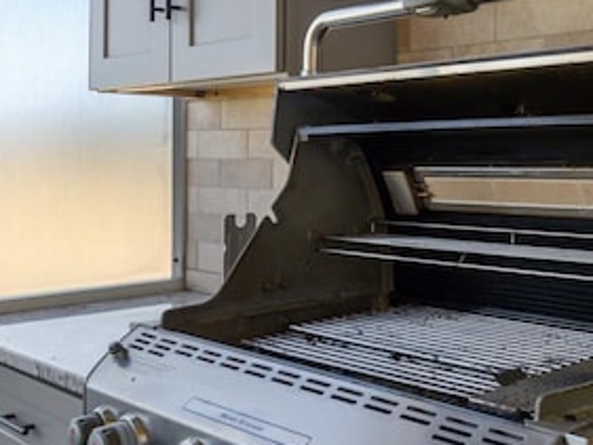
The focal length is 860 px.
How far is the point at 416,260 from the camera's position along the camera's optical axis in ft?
4.66

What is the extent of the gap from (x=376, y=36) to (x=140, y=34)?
0.63 m

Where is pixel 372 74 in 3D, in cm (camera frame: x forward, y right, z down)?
(133, 12, -23)

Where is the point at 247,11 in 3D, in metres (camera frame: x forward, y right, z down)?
(2.01, -0.11, -0.48)

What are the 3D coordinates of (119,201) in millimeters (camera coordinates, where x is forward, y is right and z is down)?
(2704, -524, -62)

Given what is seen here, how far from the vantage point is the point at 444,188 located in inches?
61.6

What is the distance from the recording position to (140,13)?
91.2 inches

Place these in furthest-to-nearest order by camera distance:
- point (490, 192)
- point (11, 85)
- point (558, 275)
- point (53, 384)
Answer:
point (11, 85) > point (53, 384) > point (490, 192) > point (558, 275)

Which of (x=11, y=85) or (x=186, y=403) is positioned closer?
(x=186, y=403)

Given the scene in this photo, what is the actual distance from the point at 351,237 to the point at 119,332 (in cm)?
77

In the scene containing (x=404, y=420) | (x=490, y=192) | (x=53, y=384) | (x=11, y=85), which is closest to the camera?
(x=404, y=420)

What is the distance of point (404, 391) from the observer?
1.07m

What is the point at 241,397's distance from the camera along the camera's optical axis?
1230mm

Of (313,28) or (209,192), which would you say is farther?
(209,192)

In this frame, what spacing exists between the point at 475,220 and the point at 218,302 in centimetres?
48

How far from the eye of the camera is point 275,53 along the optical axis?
1943 millimetres

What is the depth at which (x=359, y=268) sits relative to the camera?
1.72 m

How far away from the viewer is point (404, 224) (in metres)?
1.66

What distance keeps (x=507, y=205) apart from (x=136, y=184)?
155cm

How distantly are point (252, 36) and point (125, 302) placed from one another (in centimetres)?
100

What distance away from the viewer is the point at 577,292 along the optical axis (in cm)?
141

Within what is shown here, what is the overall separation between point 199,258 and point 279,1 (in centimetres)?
107
